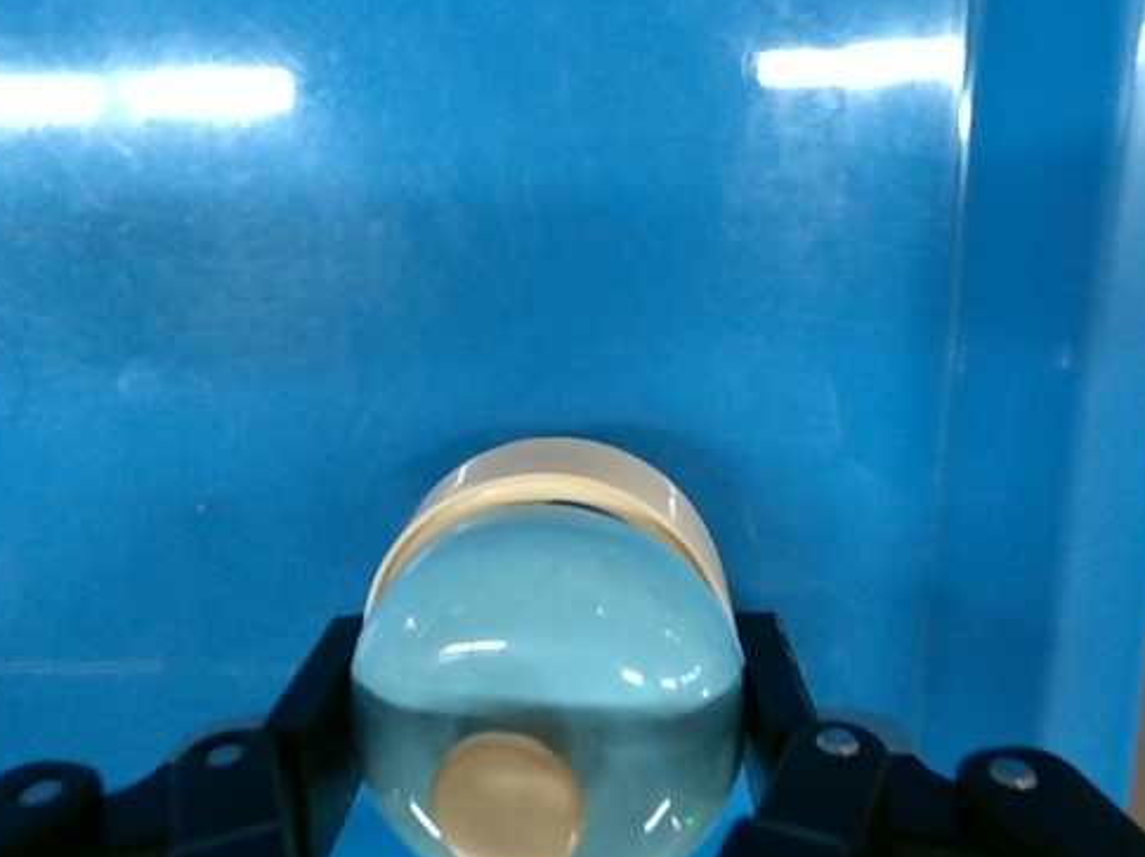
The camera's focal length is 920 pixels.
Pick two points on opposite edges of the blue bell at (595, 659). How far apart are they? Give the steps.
Actual span ≈ 5.5 cm
Edges: (352, 659), (744, 659)
Span in pixels = 744 - 352 = 392 px
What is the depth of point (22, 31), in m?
0.154
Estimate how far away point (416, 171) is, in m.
0.155
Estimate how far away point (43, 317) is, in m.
0.163
